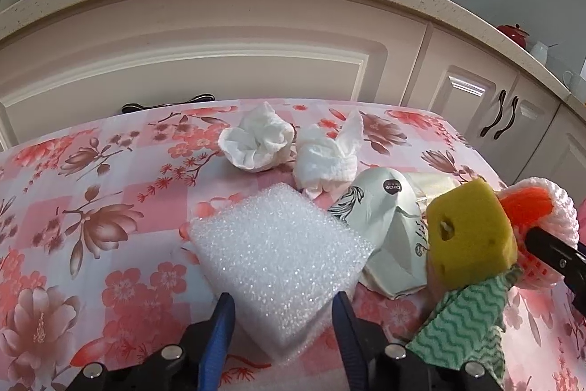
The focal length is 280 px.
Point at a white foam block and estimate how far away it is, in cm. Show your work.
Position in the image: (276, 251)
Opposite edges: (232, 206), (329, 311)
Apparent span = √((329 − 232)² + (311 − 206)²) = 143 px
Real span ≈ 6.9 cm
Distance from the camera = focal length × real span / apparent span = 280 × 6.9 / 143 = 13.5 cm
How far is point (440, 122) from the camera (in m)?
0.373
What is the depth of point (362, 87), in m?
0.370
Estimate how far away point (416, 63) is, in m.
0.341
